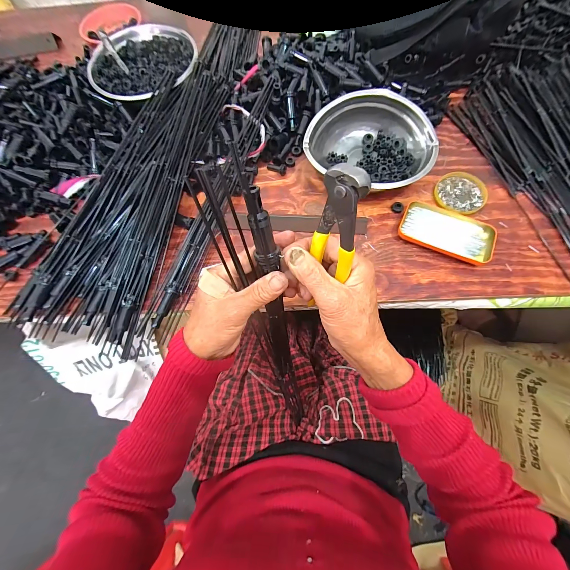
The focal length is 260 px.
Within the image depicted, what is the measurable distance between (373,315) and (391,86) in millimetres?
546

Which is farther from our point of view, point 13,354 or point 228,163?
point 13,354

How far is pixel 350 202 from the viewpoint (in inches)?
7.06

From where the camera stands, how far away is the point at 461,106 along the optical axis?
0.55 m

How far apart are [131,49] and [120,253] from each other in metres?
0.54

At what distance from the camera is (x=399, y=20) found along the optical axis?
1.732 feet

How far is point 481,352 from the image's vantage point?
0.91 metres

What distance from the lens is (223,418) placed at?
1.502ft

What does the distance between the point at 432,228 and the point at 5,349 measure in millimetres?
1671

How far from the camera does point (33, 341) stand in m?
0.71

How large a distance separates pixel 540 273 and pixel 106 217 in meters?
0.72

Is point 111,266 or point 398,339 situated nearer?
point 111,266

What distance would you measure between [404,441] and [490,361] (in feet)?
2.63

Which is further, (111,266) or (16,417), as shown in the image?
(16,417)

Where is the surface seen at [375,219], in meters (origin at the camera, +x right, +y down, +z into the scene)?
(0.160, -0.115, 0.465)

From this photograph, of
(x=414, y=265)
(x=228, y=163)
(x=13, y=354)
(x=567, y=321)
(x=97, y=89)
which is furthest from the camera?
(x=13, y=354)

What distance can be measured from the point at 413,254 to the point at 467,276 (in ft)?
0.29

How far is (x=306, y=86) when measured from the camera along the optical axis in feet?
1.70

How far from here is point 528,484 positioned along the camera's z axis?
689mm

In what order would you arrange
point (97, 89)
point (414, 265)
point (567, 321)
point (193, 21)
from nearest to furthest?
point (414, 265)
point (97, 89)
point (193, 21)
point (567, 321)

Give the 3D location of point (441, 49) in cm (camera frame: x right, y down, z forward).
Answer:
(31.6, -47.8, 53.3)

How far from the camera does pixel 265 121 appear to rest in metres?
0.52

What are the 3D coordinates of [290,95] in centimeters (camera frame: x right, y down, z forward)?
(1.1, -36.7, 51.0)
